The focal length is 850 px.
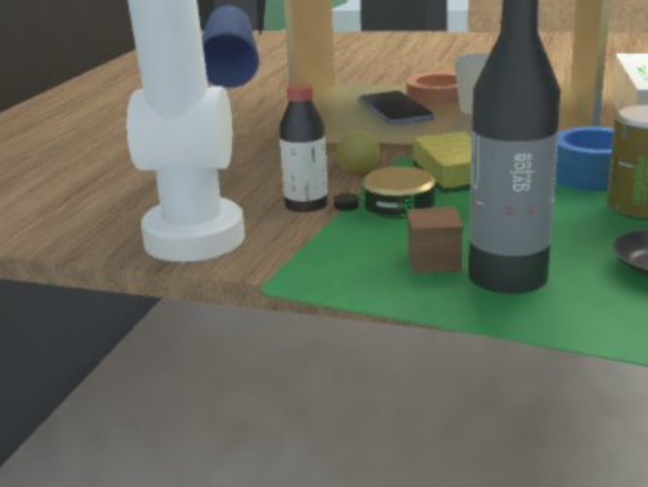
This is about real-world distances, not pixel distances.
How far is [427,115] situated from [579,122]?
0.217 metres

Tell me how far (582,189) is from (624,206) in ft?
0.289

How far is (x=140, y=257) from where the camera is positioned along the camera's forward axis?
922 millimetres

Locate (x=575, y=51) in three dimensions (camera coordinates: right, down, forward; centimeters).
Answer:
(39.9, -30.6, 137.1)

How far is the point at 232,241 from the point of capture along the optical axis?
917mm

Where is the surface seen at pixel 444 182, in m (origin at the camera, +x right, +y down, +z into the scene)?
(0.145, -0.074, 1.035)

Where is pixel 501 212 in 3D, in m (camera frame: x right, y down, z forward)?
(0.160, -0.028, 0.778)

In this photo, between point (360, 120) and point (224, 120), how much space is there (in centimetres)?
44.2

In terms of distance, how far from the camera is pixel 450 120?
4.196 feet

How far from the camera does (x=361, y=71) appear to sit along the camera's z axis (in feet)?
5.310

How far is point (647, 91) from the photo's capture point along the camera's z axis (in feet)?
3.773

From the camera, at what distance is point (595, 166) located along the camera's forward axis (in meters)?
1.014

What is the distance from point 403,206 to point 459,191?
110 millimetres

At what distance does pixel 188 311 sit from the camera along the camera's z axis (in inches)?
81.89

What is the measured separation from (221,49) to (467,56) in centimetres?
38.7

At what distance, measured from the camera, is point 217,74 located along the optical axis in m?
1.153

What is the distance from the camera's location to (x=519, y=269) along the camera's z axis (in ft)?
2.621

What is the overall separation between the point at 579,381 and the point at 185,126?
118.0cm
